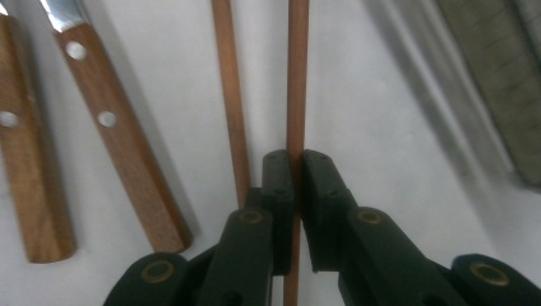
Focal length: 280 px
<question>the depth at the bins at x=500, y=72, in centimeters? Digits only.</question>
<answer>10.2</answer>
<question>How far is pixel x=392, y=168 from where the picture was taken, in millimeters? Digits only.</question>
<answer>124</answer>
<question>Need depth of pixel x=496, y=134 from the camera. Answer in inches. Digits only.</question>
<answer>4.8</answer>
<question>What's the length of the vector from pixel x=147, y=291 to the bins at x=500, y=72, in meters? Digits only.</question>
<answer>0.131</answer>
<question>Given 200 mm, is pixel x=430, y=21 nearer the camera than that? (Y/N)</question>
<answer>Y</answer>
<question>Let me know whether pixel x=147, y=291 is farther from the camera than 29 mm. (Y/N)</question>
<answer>Y</answer>
